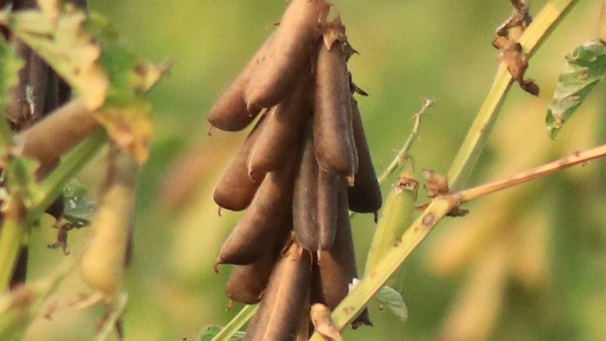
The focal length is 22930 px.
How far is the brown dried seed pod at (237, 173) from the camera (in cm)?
745.7
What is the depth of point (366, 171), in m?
7.47
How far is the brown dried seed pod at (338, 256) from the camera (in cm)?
744.4
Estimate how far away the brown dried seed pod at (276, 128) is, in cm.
744.2
